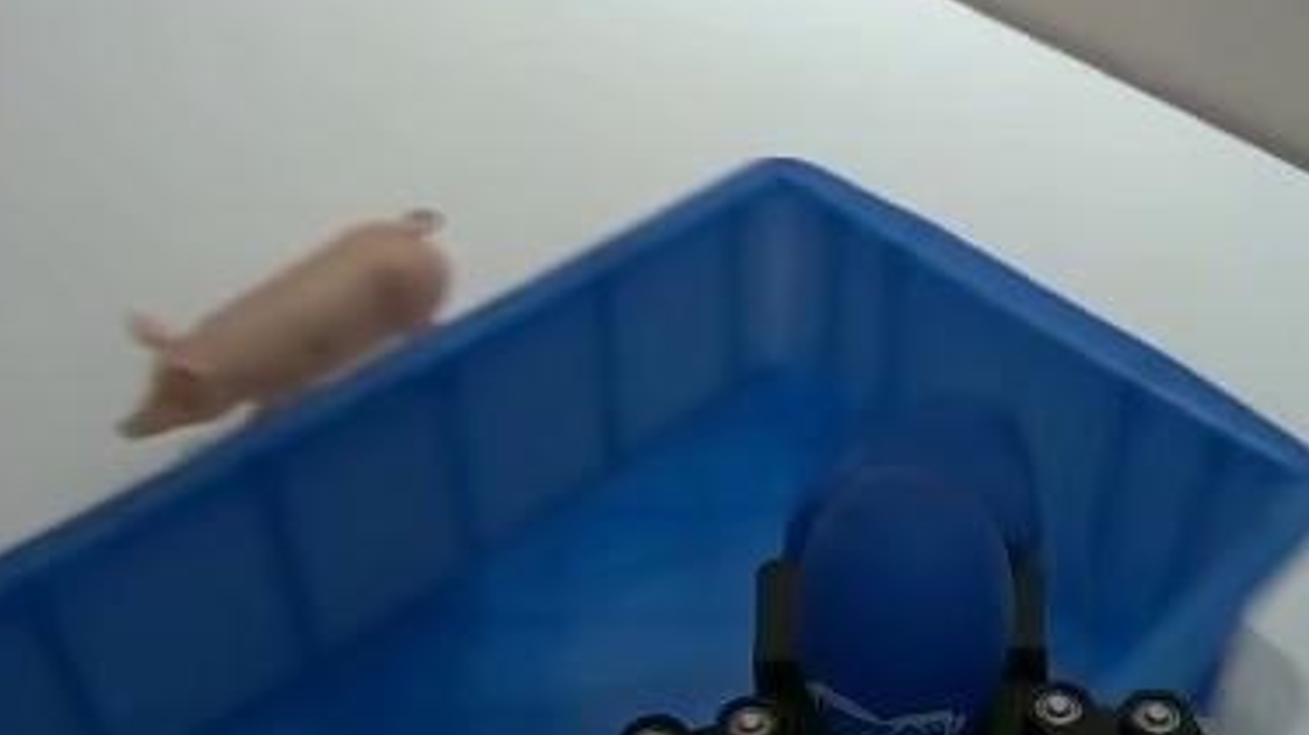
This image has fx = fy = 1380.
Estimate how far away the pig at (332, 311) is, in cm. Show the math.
Real size ≈ 8.3 cm
Opposite edges: (147, 386), (446, 266)
Size in pixels = √((446 - 147)² + (386 - 266)²) = 322 px
Distance from the camera = focal length × real size / size in pixels = 1380 × 8.3 / 322 = 35.6 cm
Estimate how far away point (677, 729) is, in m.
0.144
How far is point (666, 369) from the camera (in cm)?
37.8
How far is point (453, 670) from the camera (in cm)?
32.3
